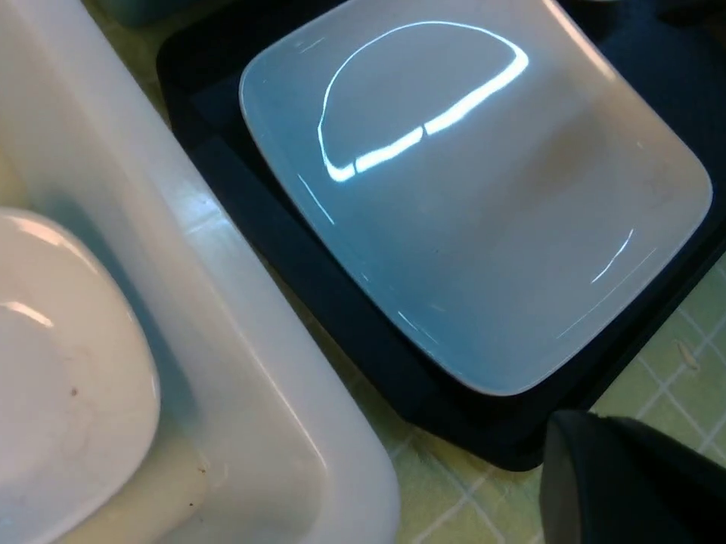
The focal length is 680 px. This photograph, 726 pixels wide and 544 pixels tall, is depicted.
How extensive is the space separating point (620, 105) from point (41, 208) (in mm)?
352

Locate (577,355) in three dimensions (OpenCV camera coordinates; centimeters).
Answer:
(12.1, 4.7, 38.9)

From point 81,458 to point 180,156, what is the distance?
0.412 feet

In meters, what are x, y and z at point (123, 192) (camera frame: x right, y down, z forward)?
(-0.077, -0.026, 0.217)

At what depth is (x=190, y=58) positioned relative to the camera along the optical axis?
0.38 meters

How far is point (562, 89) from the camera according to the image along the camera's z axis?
0.45m

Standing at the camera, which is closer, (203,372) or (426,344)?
(203,372)

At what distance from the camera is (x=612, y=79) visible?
0.45 meters

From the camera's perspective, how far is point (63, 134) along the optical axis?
0.24 meters

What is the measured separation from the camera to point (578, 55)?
45.3 centimetres

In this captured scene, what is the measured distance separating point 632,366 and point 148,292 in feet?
0.95

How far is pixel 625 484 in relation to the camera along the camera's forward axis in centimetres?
9.1

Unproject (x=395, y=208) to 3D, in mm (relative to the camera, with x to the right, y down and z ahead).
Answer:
(18, -36, 385)

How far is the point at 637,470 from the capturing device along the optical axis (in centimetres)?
9.4

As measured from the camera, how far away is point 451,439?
0.34 m

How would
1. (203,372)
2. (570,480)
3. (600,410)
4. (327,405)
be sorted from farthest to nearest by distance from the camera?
(600,410)
(203,372)
(327,405)
(570,480)

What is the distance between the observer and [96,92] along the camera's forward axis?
213 millimetres

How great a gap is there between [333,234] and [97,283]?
0.435 feet

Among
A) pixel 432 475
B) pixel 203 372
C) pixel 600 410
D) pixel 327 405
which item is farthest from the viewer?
pixel 600 410

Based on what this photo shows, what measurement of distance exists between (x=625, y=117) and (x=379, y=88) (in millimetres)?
165

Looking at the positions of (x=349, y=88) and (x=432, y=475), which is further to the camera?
(x=349, y=88)

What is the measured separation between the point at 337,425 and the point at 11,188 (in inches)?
8.91

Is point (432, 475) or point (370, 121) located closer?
point (432, 475)
